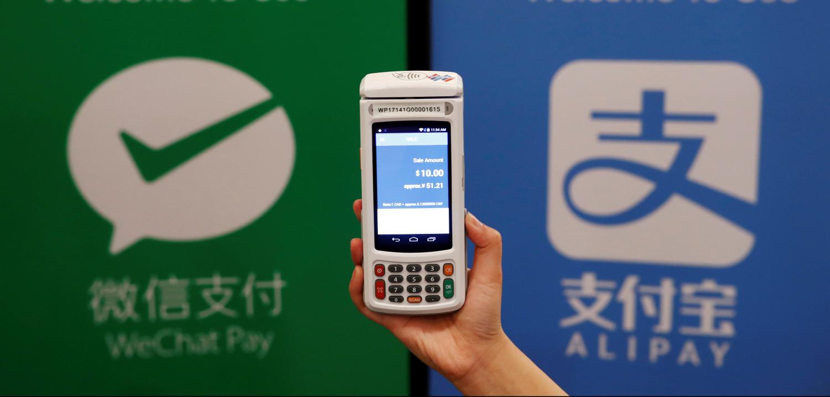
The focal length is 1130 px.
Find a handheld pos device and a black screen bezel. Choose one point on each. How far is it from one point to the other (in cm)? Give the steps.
Handheld pos device: at (413, 192), depth ≈ 88.9 cm
Black screen bezel: at (403, 238), depth ≈ 89.2 cm
Offset across the image ≈ 3.7 cm
Depth offset = 89.2 - 88.9 = 0.3 cm
Total distance = sqrt(offset across the image^2 + depth offset^2) = sqrt(3.7^2 + 0.3^2) = 3.7 cm
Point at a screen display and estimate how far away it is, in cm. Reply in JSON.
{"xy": [411, 187], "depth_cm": 88.9}
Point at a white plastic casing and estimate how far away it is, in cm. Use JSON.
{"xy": [413, 100], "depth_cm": 87.7}
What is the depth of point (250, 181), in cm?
110.6
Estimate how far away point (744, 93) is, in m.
1.050
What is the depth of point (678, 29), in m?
1.047
